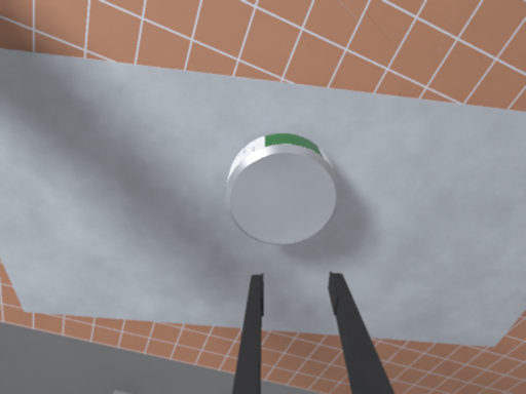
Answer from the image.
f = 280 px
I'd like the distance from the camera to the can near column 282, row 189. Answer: Roughly 20.2 centimetres
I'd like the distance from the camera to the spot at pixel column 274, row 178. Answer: Roughly 19.8 centimetres
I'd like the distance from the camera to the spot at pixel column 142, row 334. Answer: Roughly 34.2 centimetres
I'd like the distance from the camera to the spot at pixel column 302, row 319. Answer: Roughly 32.4 centimetres
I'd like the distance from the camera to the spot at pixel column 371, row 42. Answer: Roughly 19.0 centimetres
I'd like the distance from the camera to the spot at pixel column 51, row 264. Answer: Roughly 28.4 centimetres
